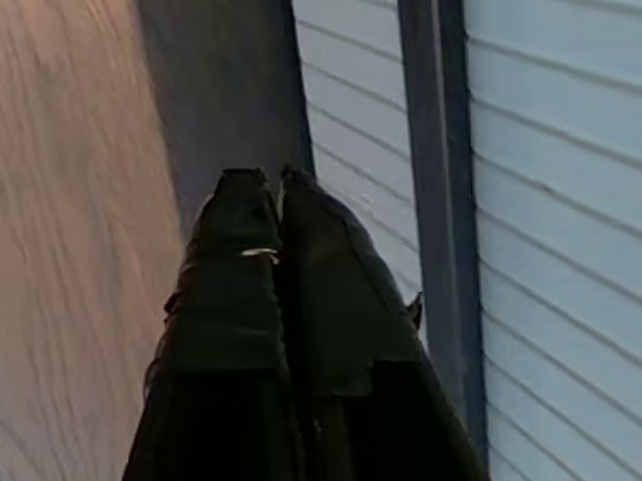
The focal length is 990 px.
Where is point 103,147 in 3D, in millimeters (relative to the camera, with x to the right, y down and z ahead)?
(-133, -56, 584)

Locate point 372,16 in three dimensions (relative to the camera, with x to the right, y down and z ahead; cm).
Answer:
(1.9, -9.2, 40.9)

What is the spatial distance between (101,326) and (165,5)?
0.207 metres

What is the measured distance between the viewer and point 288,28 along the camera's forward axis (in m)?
0.610

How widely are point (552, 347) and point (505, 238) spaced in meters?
0.041

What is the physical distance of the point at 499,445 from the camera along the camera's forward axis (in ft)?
1.352

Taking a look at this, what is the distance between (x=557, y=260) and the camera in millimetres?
340

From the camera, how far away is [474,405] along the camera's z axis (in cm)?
40.6

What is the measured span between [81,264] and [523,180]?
0.340 m

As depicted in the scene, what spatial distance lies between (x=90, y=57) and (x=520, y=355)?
0.315 meters

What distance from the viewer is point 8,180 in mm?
564

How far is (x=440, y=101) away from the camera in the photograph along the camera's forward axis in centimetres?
35.2

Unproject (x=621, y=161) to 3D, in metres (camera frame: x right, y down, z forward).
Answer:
(0.085, -0.023, 0.300)

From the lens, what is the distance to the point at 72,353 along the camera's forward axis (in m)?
0.621

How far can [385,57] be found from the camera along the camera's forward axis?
0.408 m

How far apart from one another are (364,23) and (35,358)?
0.324m

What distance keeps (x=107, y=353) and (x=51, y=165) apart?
0.135m

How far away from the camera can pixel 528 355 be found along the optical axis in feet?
1.229
